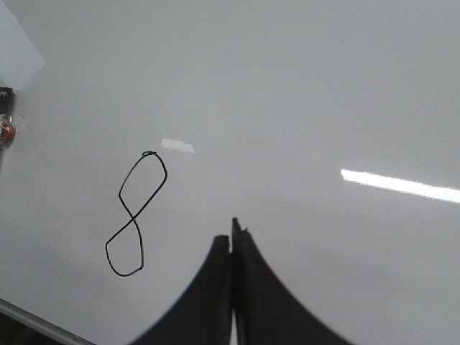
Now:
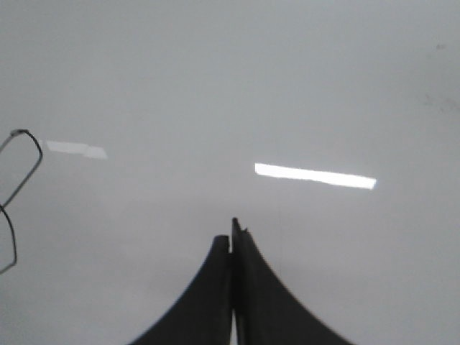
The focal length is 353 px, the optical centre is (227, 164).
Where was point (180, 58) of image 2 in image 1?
[293, 93]
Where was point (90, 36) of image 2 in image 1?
[212, 72]
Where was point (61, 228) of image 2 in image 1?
[180, 240]
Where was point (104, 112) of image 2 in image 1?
[221, 140]
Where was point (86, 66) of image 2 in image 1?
[207, 99]
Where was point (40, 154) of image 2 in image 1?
[165, 174]
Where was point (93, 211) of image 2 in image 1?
[207, 228]
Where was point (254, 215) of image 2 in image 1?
[360, 250]
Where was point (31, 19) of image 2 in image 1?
[162, 56]
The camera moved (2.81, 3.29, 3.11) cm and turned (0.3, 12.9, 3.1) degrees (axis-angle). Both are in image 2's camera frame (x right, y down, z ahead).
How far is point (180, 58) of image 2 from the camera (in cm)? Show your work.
In image 1: (293, 93)
Lens distortion: small
With the camera's turn undone = (293, 93) rotated by (-0.3, -12.9, -3.1) degrees = (209, 95)
Parallax in y = 95 - 58 = 37 px
Pixels from centre = 95 - 164 = -69 px
Depth = (focal length · move down - pixels from centre · move ahead) / parallax = (353 · 3.29 - (-69) · 3.11) / 37 = (1161.37 - (-214.59)) / 37 = 1375.96 / 37 = 37.2 cm
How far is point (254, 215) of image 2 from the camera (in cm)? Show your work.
In image 1: (360, 250)
Lens distortion: small
With the camera's turn undone = (360, 250) rotated by (-0.3, -12.9, -3.1) degrees = (279, 242)
Parallax in y = 242 - 215 = 27 px
Pixels from centre = 242 - 164 = 78 px
Depth = (focal length · move down - pixels from centre · move ahead) / parallax = (353 · 3.29 - 78 · 3.11) / 27 = (1161.37 - 242.58) / 27 = 918.79 / 27 = 34.0 cm
